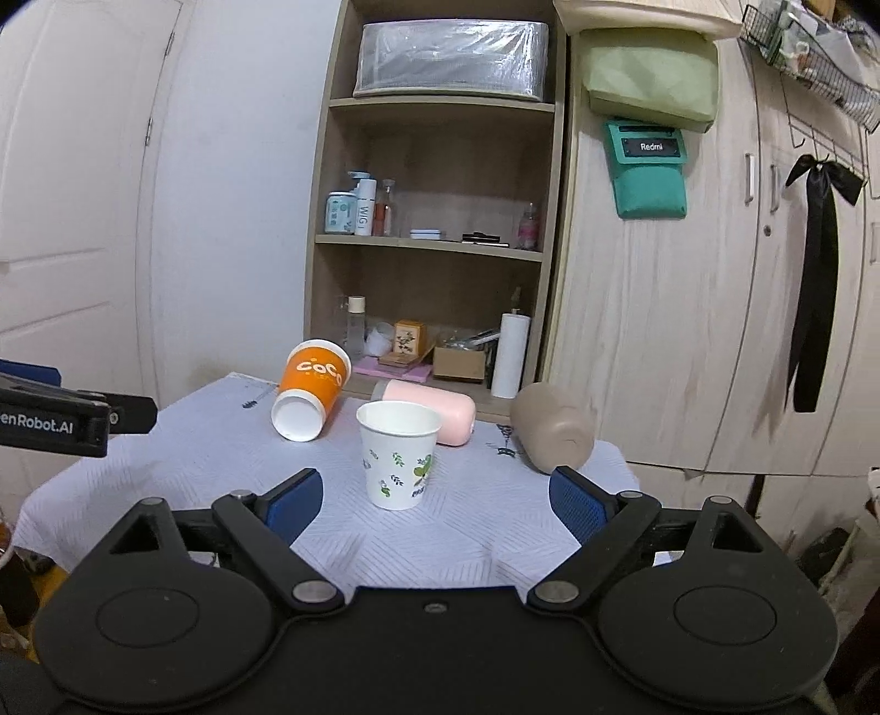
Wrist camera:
Operator: A list of the two items meant to run from left to right was accidentally written right to left. Which item heads that mistaken list, the white bottle at (364,207) or the teal pouch?
Robot: the teal pouch
Operator: Moving the teal pouch away from the photo's centre by pushing: which side is the pusher on, right or left?
Robot: left
Operator: If the tan tumbler were turned to face toward the white bottle at (364,207), which way would it face in the image, left or right?
Robot: left
Operator: If the photo is flipped horizontally, on which side of the white floral paper cup at (399,454) would the tan tumbler appear: left or right?
Robot: left
Operator: A scanner reads this picture one horizontal line at a time, beginning with the top line. Which of the orange cup at (312,388) or the white bottle at (364,207) does it reach first?
Robot: the white bottle
